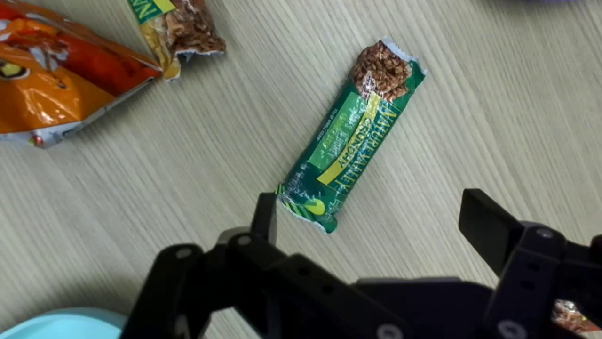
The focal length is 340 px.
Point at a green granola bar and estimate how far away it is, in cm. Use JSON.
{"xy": [352, 136], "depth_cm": 21.9}
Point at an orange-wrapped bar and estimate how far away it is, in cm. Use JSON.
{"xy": [183, 28], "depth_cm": 20.6}
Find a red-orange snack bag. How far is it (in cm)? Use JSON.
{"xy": [60, 84], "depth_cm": 18.5}
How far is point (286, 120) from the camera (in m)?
0.241
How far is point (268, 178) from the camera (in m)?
0.248
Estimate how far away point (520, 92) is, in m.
0.246
